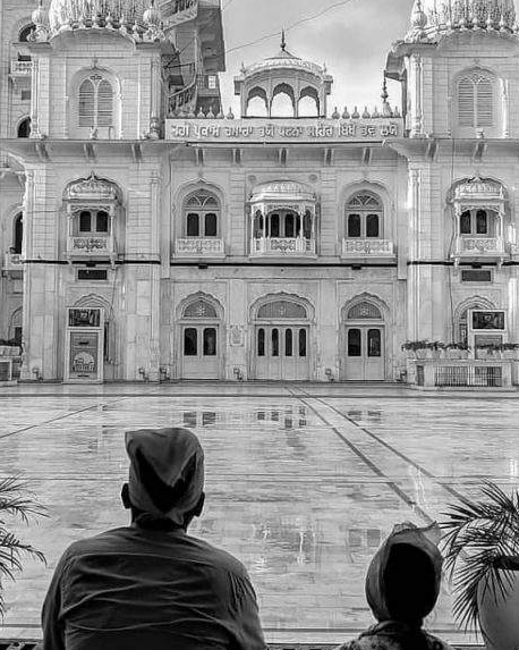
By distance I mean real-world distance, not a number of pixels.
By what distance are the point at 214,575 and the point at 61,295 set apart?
27.1 m

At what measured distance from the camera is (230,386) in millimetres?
27283

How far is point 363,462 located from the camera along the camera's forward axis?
35.1 feet

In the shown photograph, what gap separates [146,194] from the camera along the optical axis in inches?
1153

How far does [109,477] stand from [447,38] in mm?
22813

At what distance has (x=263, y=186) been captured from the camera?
97.9 feet

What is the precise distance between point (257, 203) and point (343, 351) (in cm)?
474

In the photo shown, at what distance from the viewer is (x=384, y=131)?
97.5ft

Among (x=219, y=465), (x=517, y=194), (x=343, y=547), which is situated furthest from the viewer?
(x=517, y=194)

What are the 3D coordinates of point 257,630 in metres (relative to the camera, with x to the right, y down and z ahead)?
(0.00, 0.69, 2.51)

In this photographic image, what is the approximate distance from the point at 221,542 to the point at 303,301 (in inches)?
935

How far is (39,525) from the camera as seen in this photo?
6937 millimetres

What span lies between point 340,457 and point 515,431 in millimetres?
4387

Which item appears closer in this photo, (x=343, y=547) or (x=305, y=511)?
(x=343, y=547)

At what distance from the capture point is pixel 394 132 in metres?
29.6

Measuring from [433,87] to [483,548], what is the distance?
26408 mm

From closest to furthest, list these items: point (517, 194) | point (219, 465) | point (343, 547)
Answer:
point (343, 547)
point (219, 465)
point (517, 194)

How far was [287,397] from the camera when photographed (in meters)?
22.4

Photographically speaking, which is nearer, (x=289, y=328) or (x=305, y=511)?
(x=305, y=511)

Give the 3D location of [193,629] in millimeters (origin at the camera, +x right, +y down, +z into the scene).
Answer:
(-138, 626, 2281)

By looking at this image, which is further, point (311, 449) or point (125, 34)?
point (125, 34)

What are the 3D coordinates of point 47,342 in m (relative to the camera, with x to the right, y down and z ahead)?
(-5.69, 0.45, 28.69)

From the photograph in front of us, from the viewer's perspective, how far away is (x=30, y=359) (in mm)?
28663
